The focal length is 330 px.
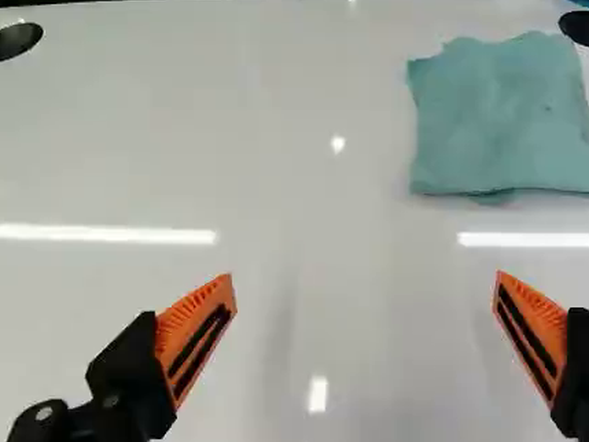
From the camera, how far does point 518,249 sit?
25.7 cm

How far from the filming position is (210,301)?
0.550ft

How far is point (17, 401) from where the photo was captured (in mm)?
282

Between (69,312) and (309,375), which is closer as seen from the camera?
(309,375)

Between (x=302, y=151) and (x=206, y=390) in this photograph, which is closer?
(x=206, y=390)

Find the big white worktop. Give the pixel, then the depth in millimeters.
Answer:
[183, 143], 383 millimeters

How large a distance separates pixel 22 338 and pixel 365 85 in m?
0.403

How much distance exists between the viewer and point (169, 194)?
0.352m

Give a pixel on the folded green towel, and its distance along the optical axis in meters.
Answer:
[507, 114], 0.296 meters

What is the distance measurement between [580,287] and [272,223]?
0.893 feet

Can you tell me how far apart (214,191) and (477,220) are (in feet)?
0.835

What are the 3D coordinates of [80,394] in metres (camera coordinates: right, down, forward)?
(-0.153, 0.126, 0.274)

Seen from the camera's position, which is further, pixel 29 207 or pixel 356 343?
pixel 29 207

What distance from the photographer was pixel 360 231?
0.294 metres

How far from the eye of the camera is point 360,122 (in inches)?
14.07

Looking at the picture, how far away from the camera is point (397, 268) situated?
0.271 meters

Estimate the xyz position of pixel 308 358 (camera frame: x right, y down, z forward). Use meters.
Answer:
(0.011, 0.103, 0.252)

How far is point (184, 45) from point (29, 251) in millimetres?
309

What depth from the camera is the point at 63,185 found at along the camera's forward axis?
38.1cm
